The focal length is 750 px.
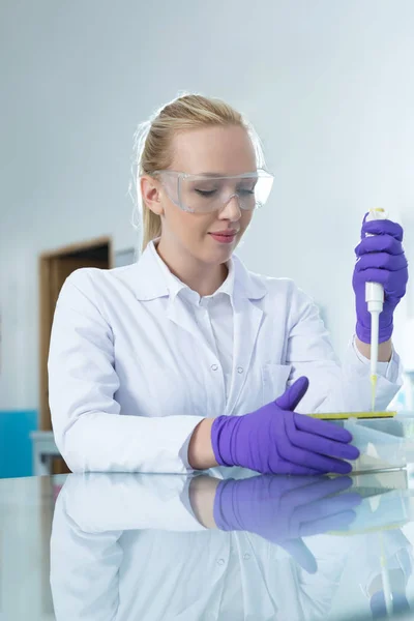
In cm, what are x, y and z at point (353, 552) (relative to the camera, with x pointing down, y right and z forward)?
(18, 11, 54)

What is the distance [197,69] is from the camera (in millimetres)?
4863

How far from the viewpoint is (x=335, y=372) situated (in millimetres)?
1837

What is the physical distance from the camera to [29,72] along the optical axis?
6.30m

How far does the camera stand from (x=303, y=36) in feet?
13.7

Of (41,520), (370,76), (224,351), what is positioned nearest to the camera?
(41,520)

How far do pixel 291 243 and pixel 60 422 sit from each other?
287 centimetres

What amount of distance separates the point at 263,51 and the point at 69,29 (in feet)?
7.27

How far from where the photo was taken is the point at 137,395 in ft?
5.54

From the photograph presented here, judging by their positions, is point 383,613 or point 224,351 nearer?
point 383,613

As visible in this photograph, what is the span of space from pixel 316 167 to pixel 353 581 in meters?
3.78

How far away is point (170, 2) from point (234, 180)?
391 cm

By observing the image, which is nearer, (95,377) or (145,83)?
(95,377)

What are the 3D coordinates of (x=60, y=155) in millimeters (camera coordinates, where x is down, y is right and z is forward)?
(-1242, -1176, 6023)

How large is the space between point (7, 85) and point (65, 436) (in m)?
5.66

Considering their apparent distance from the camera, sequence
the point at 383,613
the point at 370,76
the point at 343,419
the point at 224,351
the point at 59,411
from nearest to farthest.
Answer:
the point at 383,613 < the point at 343,419 < the point at 59,411 < the point at 224,351 < the point at 370,76

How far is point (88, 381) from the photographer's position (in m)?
1.51

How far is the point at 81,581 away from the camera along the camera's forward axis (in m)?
0.49

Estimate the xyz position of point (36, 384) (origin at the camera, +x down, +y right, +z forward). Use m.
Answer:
(0.61, -1.39, 6.14)

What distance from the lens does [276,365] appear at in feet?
6.13

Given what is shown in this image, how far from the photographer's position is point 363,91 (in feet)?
12.7

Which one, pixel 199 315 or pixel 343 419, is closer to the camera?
pixel 343 419

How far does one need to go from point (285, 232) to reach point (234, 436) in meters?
3.11
